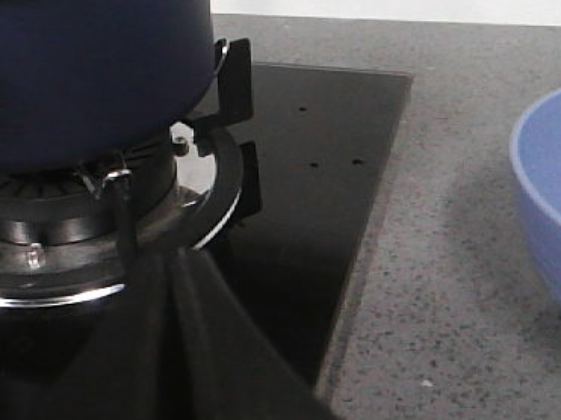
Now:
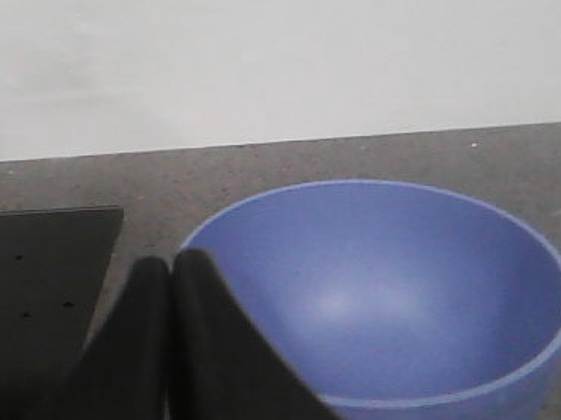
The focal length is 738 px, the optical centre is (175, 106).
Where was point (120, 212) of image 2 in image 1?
[409, 80]
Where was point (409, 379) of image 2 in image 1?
out of view
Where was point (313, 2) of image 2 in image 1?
out of view
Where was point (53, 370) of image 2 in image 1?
[343, 222]
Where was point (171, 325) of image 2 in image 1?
on the gripper
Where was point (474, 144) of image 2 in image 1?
out of view
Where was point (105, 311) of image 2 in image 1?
[394, 176]
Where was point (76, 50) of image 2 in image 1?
out of view
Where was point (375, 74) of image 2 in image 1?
out of view
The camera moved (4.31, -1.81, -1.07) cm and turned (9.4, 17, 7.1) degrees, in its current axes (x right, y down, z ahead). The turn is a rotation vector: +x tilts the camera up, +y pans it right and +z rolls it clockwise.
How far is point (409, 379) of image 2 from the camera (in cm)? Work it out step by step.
In image 1: out of view, so can't triangulate
Depth ≈ 32.0 cm
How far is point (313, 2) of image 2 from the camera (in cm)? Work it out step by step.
In image 1: out of view, so can't triangulate
Depth ≈ 56.3 cm
